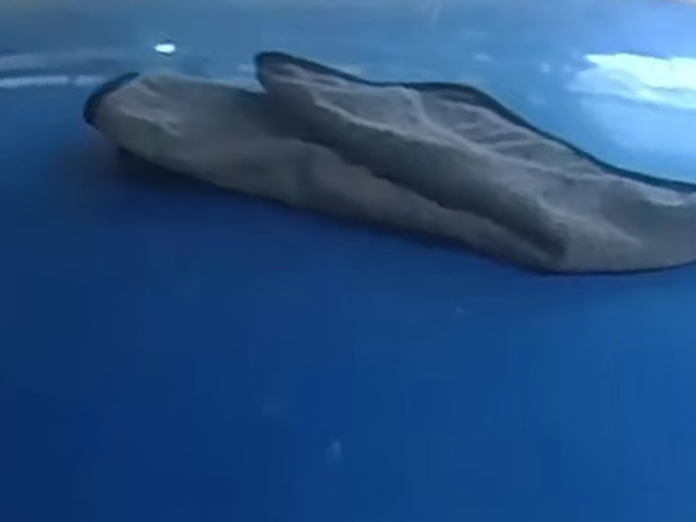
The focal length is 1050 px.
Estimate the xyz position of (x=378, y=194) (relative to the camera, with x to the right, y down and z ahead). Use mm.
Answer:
(16, -35, 554)

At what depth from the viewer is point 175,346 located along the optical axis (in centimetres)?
70.0

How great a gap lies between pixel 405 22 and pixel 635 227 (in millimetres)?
433

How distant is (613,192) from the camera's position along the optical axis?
53.0 cm

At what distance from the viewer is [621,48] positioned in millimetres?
889

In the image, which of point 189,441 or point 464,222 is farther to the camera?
point 189,441

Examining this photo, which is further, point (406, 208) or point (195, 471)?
point (195, 471)

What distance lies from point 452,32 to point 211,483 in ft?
1.41

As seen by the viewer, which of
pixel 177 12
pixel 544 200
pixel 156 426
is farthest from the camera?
pixel 177 12

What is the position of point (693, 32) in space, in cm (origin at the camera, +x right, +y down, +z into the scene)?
(29.9, -19.8, 88.8)

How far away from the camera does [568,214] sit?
51.6 cm

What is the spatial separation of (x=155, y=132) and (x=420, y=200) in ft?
0.48

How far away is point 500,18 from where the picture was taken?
91.1 centimetres

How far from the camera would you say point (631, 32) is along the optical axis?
89.4 centimetres

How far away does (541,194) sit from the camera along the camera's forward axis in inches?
20.55

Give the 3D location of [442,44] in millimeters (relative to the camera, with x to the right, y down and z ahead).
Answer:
(80, -183, 883)

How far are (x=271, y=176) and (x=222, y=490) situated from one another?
0.27 meters

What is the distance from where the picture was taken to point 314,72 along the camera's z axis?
1.939 feet

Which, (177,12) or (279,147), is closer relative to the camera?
(279,147)

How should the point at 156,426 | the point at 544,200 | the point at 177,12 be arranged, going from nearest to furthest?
1. the point at 544,200
2. the point at 156,426
3. the point at 177,12

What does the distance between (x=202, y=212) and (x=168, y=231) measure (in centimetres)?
2.8

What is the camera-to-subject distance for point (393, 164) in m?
0.55

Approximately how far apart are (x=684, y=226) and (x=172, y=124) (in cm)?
27.6
